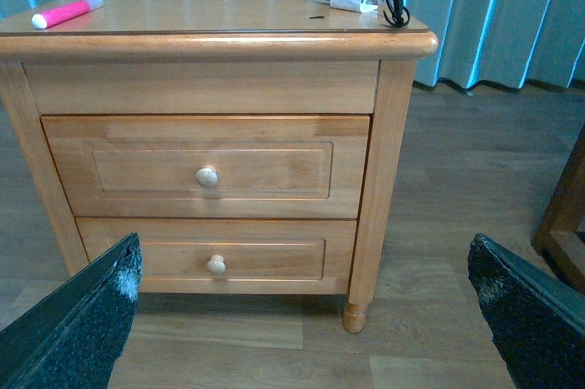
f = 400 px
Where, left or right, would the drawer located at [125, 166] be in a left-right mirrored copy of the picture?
right
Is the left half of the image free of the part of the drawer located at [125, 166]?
no
